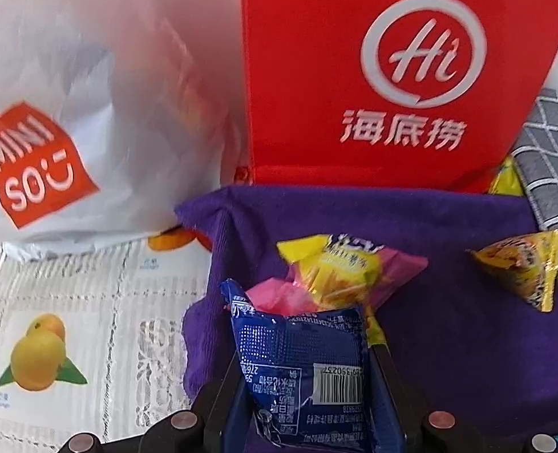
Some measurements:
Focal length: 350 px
Input: In this picture, how far from the camera is the purple towel at (460, 354)?
Output: Maybe 21.7 cm.
Input: what depth is the small orange-yellow packet at (525, 264) at
Output: The depth is 21.1 cm.
Input: Can you tell how far the dark blue snack packet at (306, 375) is from the camera?
Output: Its depth is about 9.0 cm.
Input: The red paper bag at (408, 39) and the fruit-print tablecloth at (77, 324): which one is nearer to the camera?
Output: The red paper bag is the nearer one.
Input: How far back from the lens is point (18, 203)?
Output: Somewhere near 20.7 cm.
Input: What's the camera's distance to point (455, 282)?
Output: 25.5 cm, roughly.
Input: What is the depth value of point (530, 172)?
Output: 26.7 cm, roughly.
